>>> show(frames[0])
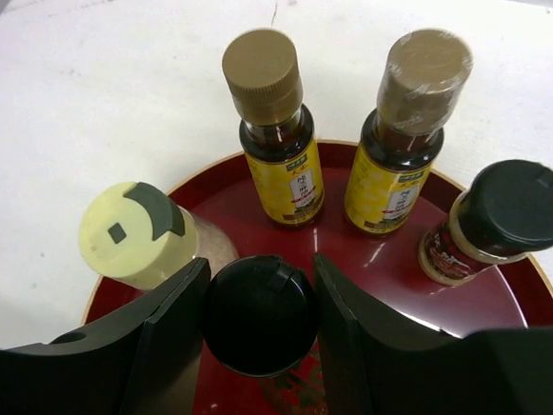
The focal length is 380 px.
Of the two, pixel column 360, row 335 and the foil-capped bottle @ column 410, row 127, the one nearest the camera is pixel column 360, row 335.
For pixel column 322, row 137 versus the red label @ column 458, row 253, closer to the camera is the red label @ column 458, row 253.
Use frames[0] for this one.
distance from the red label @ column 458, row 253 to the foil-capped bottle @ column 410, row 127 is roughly 8.7 centimeters
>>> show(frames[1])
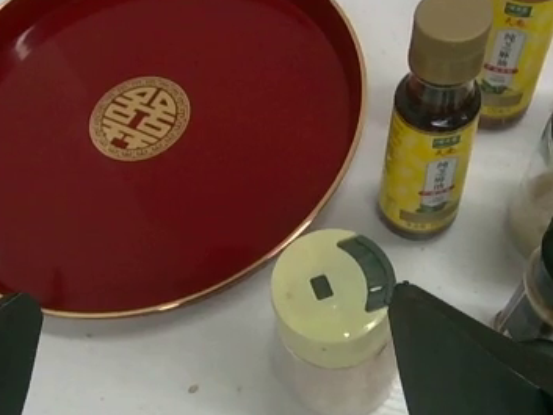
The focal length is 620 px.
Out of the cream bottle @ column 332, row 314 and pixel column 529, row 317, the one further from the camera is pixel column 529, row 317.
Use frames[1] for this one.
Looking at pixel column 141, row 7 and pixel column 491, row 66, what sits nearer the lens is pixel column 491, row 66.
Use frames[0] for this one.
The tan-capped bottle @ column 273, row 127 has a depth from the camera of 16.0 centimeters.
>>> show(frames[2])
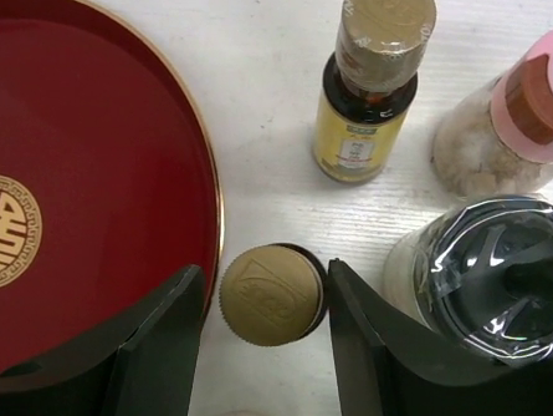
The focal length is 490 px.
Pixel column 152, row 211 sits 29.1 centimeters from the camera.
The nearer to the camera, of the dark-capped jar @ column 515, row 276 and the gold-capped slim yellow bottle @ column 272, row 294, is the gold-capped slim yellow bottle.
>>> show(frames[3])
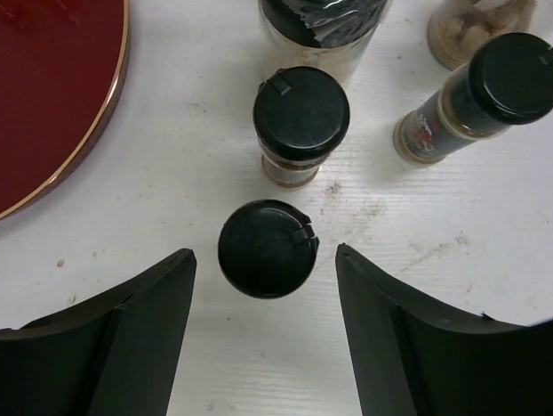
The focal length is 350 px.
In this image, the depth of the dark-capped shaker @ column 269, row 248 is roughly 14.3 centimeters.
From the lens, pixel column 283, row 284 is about 14.3 centimeters away.
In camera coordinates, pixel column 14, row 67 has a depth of 25.1 centimeters.
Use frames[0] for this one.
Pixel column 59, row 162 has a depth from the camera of 32.4 centimeters.
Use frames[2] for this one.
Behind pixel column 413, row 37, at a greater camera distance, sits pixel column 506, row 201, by 3.2 centimeters.
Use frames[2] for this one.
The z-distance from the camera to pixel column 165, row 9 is 31.6 centimeters.
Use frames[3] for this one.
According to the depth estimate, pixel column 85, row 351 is 6.6 centimeters from the camera.
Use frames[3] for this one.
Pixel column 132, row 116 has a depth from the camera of 25.3 centimeters.
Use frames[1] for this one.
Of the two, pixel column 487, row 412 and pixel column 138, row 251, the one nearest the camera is pixel column 487, row 412.
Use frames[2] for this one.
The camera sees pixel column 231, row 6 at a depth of 31.3 centimeters.
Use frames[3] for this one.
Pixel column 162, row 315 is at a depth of 10.9 centimeters.
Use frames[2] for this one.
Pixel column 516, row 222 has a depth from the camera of 17.1 centimeters.
